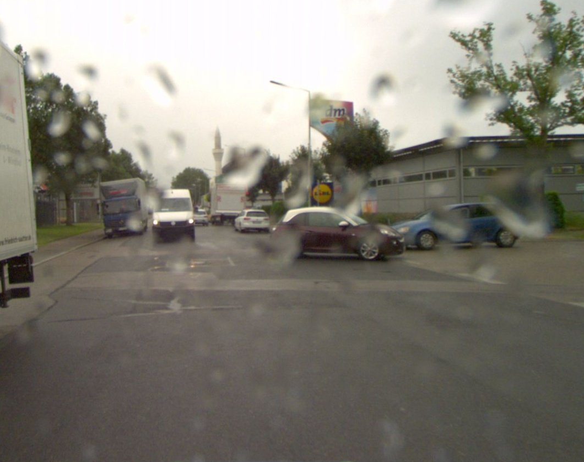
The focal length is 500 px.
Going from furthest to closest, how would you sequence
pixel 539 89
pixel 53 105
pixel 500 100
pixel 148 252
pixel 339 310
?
pixel 53 105 > pixel 500 100 > pixel 539 89 > pixel 148 252 > pixel 339 310

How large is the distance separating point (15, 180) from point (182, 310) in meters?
3.54

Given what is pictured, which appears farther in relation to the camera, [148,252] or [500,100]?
[500,100]

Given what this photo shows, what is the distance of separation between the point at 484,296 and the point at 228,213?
3433 cm

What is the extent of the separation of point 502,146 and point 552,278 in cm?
2120

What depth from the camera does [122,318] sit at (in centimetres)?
760

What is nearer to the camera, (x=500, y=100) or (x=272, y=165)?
(x=500, y=100)

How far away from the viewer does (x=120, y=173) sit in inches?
2371

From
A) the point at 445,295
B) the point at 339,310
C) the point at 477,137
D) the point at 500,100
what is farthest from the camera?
the point at 477,137

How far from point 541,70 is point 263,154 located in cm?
3140

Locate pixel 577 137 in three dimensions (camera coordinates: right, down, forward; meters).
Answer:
(14.89, -5.20, 31.67)

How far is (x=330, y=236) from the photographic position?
46.9ft

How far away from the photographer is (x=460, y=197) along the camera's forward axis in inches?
1229

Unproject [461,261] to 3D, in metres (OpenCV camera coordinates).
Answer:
(4.29, 0.80, 15.04)

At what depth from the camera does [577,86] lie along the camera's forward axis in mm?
22065

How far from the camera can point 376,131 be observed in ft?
98.4

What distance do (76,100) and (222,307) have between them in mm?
22409

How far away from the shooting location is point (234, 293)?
9848 mm

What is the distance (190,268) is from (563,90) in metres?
16.5

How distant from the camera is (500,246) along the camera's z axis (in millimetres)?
17833

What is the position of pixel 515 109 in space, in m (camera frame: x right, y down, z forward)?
(8.64, -5.00, 23.04)

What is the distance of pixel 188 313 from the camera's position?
7969 millimetres

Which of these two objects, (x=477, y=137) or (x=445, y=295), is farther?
(x=477, y=137)
